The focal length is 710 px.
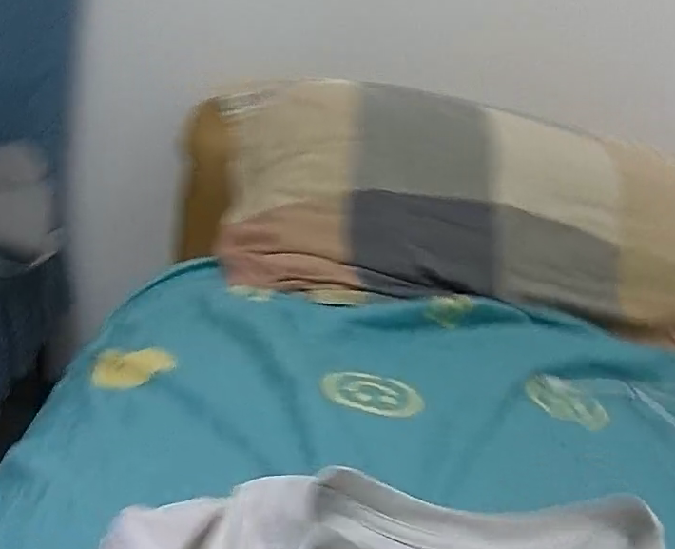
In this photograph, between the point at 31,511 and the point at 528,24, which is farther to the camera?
the point at 528,24

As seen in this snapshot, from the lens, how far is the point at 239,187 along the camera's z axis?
880 mm

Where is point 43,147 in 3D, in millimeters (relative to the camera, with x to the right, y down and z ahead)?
(-437, -209, 1013)

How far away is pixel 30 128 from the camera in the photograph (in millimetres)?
1004

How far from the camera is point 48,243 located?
0.823 meters

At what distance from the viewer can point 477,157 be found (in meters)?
0.845

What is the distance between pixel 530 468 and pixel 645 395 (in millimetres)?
235

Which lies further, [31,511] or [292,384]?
[292,384]

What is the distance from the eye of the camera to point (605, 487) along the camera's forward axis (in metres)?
0.466

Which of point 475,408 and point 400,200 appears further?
point 400,200

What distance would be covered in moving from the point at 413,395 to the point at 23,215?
558 millimetres

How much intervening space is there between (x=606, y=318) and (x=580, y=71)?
0.438 m

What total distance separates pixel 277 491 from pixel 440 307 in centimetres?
40.3

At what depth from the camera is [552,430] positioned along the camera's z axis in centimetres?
53.6

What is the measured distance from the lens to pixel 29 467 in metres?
0.395

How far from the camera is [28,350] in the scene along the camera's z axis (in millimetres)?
883

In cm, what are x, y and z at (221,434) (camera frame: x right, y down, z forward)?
(-7.5, 10.3, 44.8)
